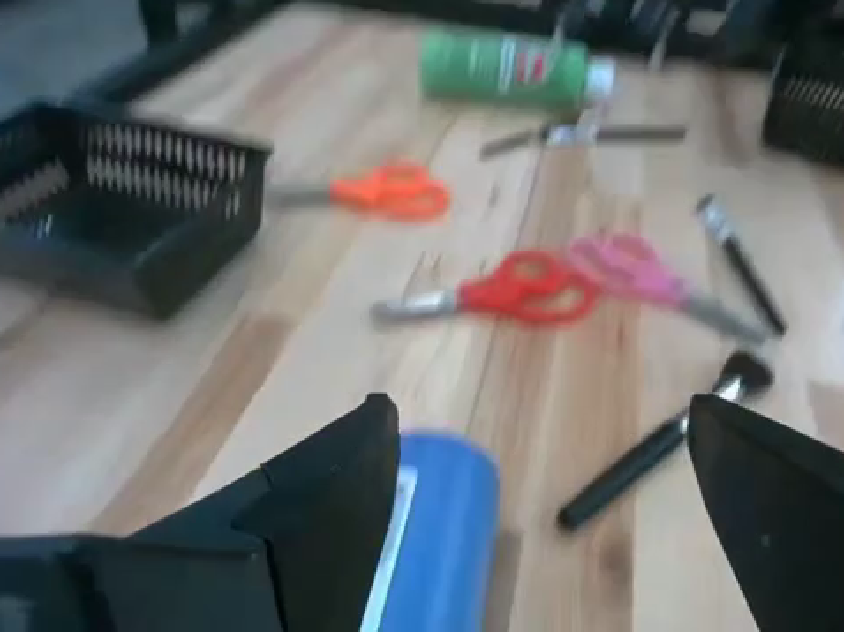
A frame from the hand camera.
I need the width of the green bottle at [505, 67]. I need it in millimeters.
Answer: 54 mm
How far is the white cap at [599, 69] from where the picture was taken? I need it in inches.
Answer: 19.1 in
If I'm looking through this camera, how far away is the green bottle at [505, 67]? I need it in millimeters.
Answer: 471 mm
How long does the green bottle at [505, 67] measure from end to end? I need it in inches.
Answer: 6.4 in
